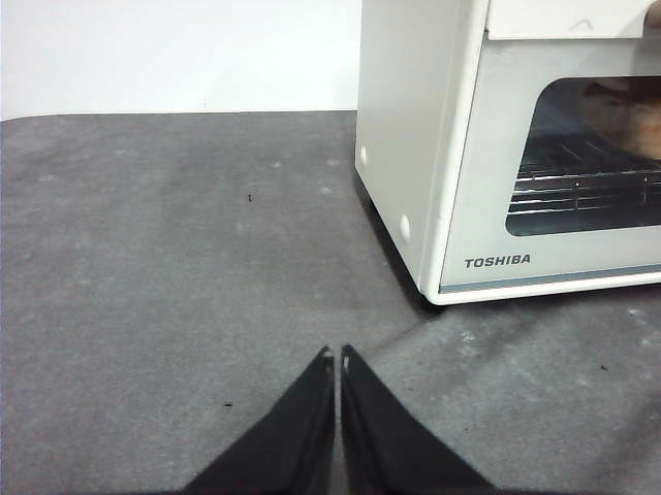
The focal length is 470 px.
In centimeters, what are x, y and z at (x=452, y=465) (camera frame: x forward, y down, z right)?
(7.0, 3.2, 1.7)

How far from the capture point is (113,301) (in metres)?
0.32

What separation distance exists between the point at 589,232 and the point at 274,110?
19.98 inches

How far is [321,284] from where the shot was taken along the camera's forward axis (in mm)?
345

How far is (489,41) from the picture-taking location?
0.672 feet

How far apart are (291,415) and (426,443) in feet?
0.08

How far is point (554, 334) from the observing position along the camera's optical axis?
305mm

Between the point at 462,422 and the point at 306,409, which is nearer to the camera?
the point at 306,409

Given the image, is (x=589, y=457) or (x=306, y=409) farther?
(x=589, y=457)

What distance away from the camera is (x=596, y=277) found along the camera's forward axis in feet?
0.98

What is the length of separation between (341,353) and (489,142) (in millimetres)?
162

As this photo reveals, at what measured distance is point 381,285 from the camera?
34.5 cm

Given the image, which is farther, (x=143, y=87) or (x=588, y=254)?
(x=143, y=87)

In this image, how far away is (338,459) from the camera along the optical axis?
22.6 centimetres

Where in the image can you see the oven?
(485, 156)

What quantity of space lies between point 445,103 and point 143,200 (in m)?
0.32

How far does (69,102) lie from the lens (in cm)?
64.2

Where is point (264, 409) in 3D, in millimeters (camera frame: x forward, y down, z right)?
(249, 86, -39)
